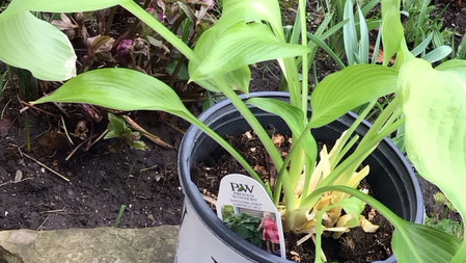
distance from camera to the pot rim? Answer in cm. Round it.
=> 87
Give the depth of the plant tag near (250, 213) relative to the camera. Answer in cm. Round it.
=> 90
